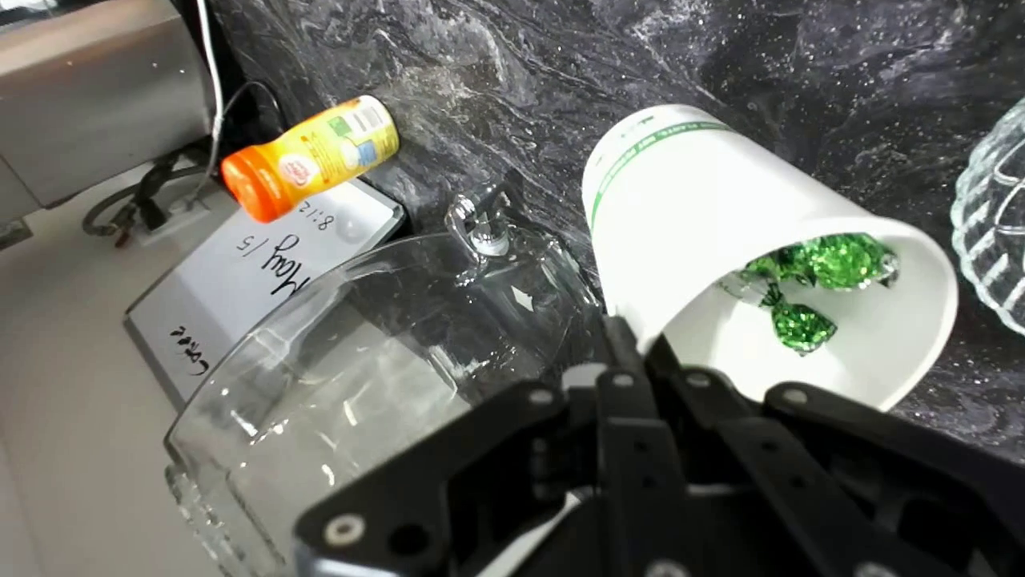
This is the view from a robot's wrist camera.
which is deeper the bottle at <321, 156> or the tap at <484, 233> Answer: The bottle.
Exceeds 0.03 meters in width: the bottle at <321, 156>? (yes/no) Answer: Yes.
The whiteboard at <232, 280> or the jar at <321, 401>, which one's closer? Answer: The jar.
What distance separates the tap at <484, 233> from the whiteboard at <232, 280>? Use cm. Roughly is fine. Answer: 46 centimeters.
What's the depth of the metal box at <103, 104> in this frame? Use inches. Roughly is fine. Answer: 33 inches.
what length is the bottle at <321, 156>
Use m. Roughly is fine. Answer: 0.18 meters.
